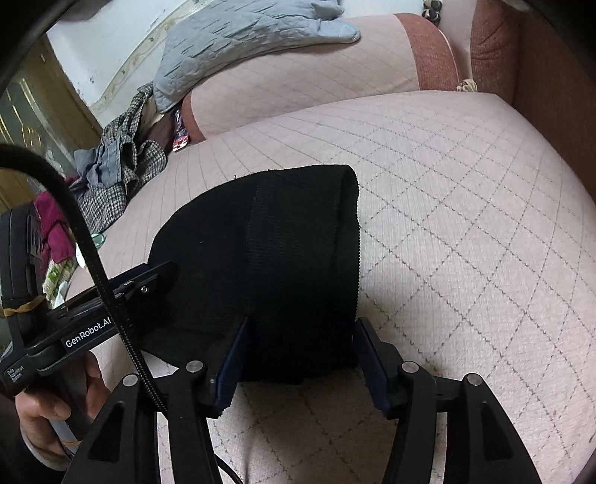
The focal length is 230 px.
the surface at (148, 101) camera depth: 49 cm
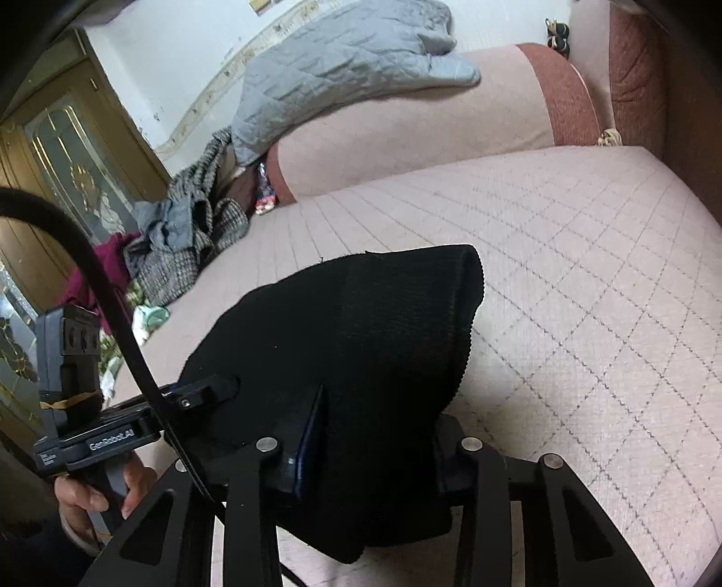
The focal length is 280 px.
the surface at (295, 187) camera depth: 64 cm
